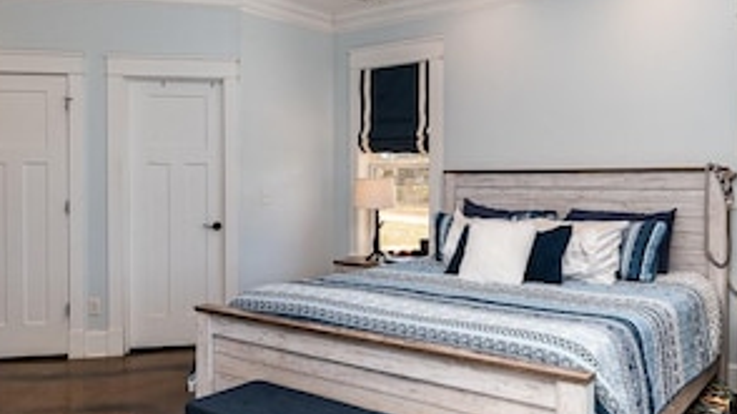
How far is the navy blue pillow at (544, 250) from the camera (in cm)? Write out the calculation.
Edges: (556, 224), (545, 284)
Real span ~ 32.3 cm
Span in the image = sqrt((556 - 545)**2 + (284 - 224)**2) = 61 px
Focal length ~ 660 px
Depth = focal length * real span / span in the image = 660 * 32.3 / 61 = 349.5 cm
